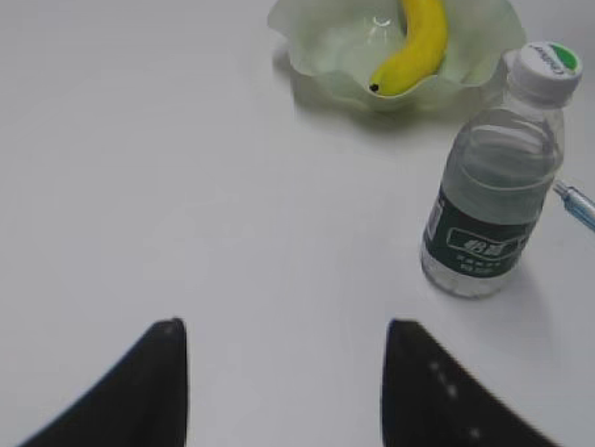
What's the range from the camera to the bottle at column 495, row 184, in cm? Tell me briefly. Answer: The bottle at column 495, row 184 sits 34.6 cm from the camera.
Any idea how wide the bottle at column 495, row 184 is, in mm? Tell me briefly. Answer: Side to side, the width of the bottle at column 495, row 184 is about 56 mm.
